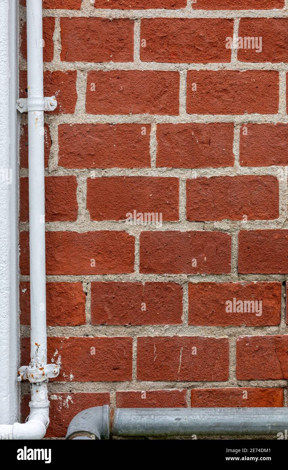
the red brick at x=84, y=252 observed depth:
1.49 m
lens-to-pixel x=221, y=250 distance:
1.49 m
the white pipe bracket at x=38, y=372 / the pipe elbow joint at x=90, y=424 distance:
0.16 m
the pipe elbow joint at x=90, y=424 distance to camera:
1.36 m
the white pipe bracket at x=38, y=372 distance from lens:
1.45 m
pixel x=185, y=238 → the red brick at x=84, y=252 length:
0.21 m
pixel x=221, y=250 to pixel x=270, y=57 straight line:
0.41 m
pixel x=88, y=249 camera distance:
1.49 m
